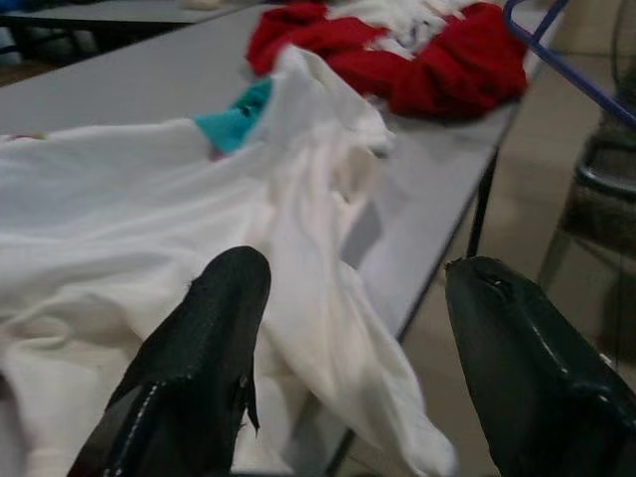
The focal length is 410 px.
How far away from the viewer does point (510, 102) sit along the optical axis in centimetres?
41.4

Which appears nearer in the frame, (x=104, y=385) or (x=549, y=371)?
(x=549, y=371)

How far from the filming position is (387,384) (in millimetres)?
155

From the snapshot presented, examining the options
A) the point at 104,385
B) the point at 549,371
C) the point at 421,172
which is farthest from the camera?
the point at 421,172

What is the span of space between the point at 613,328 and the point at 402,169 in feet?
3.243

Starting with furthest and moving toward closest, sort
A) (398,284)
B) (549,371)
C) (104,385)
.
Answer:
(398,284) → (104,385) → (549,371)

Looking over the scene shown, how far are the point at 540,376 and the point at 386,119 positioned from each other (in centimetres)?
37.0

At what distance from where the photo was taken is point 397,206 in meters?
0.293

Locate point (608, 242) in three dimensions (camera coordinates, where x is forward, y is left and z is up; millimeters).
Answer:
(860, -616, -7)

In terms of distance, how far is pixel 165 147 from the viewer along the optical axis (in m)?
0.266

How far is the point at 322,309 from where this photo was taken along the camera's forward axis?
0.611 feet

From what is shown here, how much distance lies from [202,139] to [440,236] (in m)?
0.175

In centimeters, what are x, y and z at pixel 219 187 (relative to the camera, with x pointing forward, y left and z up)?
(27.5, 6.9, 3.5)

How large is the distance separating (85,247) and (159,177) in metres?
0.083

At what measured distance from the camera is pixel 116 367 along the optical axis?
0.590ft

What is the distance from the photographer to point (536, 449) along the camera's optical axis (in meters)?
0.064

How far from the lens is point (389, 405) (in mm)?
148

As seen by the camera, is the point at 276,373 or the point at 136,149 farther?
the point at 136,149

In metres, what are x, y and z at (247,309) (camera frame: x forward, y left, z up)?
(0.081, 0.014, -0.014)

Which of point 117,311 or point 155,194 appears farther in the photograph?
point 155,194

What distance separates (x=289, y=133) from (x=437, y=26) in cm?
38.0

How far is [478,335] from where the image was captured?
0.081 metres

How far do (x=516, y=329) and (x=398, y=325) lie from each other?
146mm
